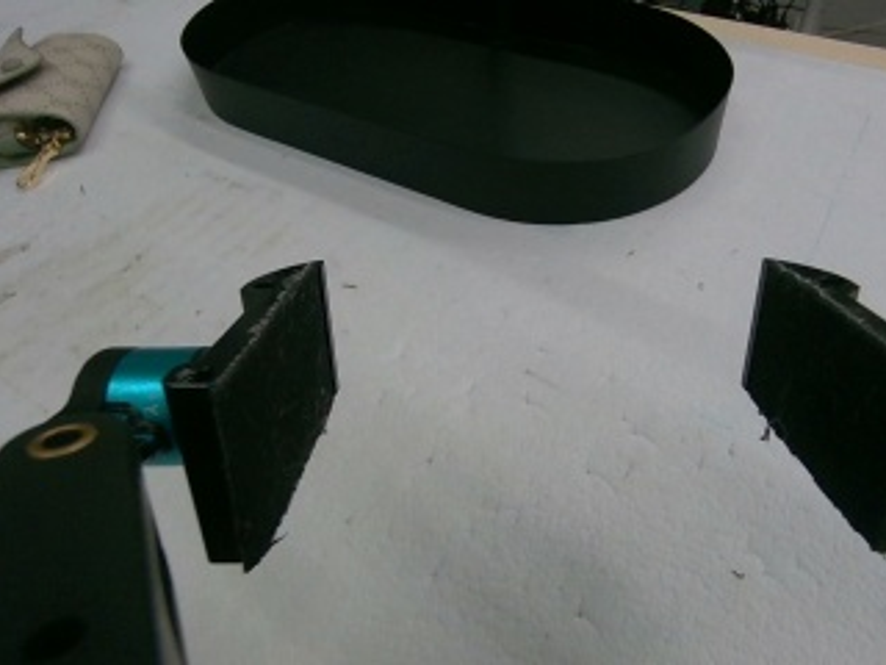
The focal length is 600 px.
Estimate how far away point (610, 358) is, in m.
0.199
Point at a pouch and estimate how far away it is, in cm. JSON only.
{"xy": [29, 95], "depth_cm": 29.3}
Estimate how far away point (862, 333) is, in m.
0.082
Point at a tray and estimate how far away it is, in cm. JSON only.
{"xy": [460, 167], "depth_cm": 24.0}
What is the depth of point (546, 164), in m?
0.224
